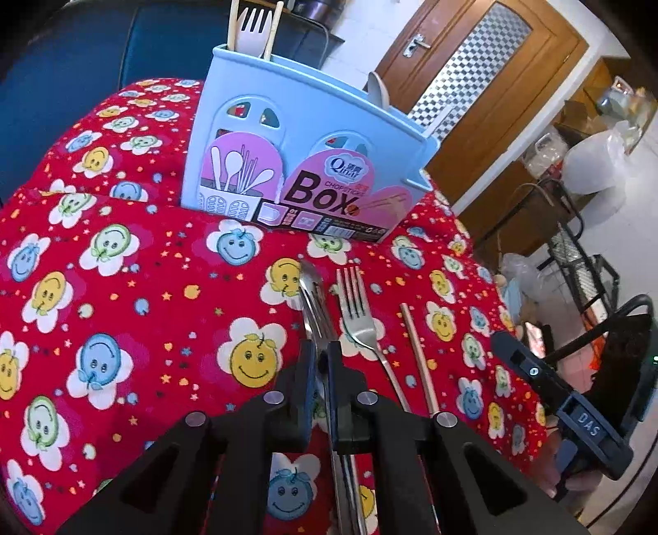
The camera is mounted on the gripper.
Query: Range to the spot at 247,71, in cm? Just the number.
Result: 9.2
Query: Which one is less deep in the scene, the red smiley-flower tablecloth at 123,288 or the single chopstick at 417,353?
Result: red smiley-flower tablecloth
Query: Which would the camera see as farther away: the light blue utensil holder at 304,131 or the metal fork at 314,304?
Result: metal fork
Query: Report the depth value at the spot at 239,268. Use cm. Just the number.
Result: 15.1
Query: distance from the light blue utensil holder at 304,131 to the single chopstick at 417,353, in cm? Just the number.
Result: 16.6
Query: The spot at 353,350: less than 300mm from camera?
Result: Yes.
